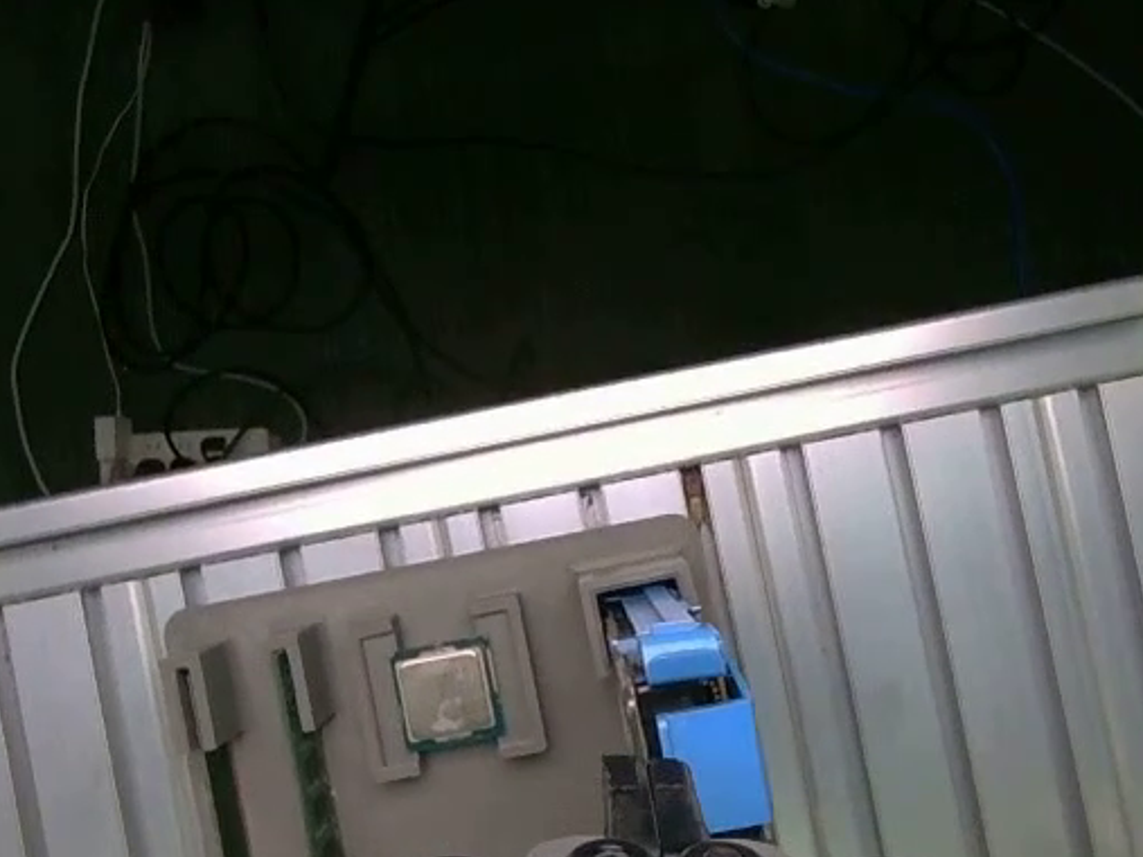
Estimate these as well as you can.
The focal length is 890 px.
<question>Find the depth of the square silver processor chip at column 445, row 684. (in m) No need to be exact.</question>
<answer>~0.32 metres</answer>
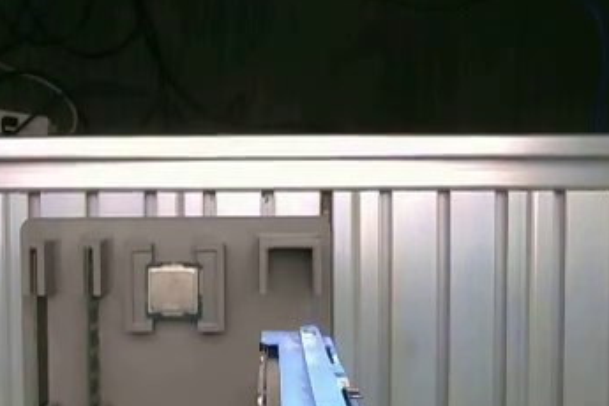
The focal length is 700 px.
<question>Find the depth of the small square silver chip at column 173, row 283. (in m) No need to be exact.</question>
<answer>~0.46 metres</answer>
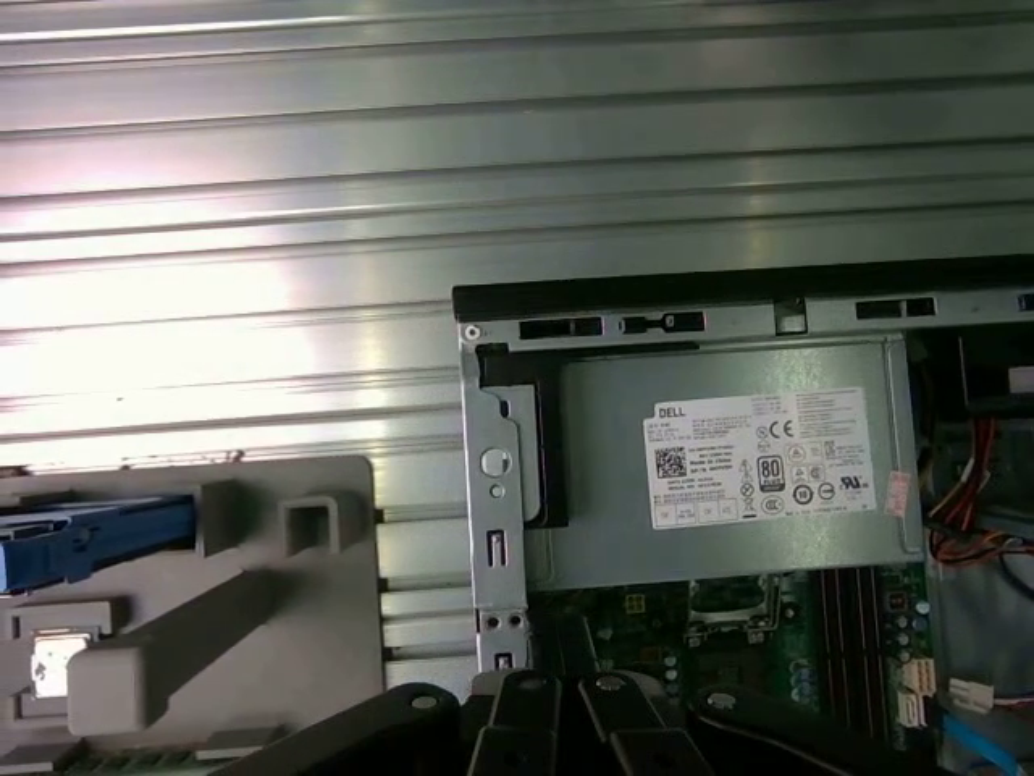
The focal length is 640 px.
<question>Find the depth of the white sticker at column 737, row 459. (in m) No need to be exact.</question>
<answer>~0.22 metres</answer>
